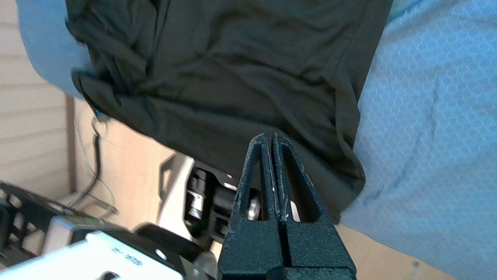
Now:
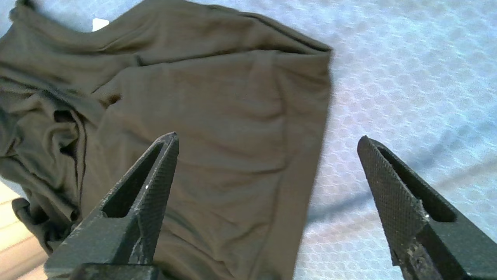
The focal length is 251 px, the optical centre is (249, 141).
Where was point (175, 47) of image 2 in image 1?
out of view
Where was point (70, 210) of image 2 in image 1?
[144, 64]
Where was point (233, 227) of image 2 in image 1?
[319, 36]
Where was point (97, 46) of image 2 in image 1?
out of view
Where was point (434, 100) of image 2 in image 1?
out of view
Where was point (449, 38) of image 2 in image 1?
out of view
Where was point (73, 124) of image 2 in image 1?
out of view
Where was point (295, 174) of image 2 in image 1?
out of view
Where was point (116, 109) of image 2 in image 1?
out of view
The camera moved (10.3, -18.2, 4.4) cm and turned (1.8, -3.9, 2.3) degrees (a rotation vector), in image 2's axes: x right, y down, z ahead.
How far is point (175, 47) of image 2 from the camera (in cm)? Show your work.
Match in image 1: out of view, so can't triangulate
Depth ≈ 20.1 cm
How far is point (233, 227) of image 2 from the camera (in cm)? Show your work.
Match in image 1: (319, 36)
Lens distortion: small
Without the rotation = (319, 36) rotated by (-1.8, 3.9, -2.3) degrees = (333, 40)
Shift in y = 40 - 227 = -187 px
Pixels from centre = 40 - 141 = -101 px
Depth = (focal length × move down - pixels from centre × move ahead) / shift = (251 × (-18.2) - (-101) × 4.4) / (-187) = (-4568.2 - (-444.4)) / (-187) = -4123.8 / (-187) = 22.1 cm
